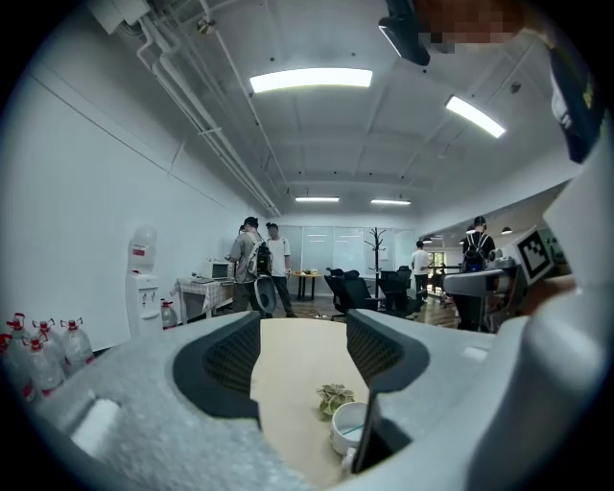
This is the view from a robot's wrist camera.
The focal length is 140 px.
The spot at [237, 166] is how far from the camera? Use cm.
Roughly 232.7 centimetres from the viewpoint.
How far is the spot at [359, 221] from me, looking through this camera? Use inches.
I'd say 192.5 inches.
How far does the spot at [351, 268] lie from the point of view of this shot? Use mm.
I'd say 4699 millimetres.
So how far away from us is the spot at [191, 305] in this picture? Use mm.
Roughly 1803 millimetres from the viewpoint.
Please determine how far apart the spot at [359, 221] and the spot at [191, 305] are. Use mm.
They're about 5079 millimetres apart.
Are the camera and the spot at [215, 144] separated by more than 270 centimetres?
Nope
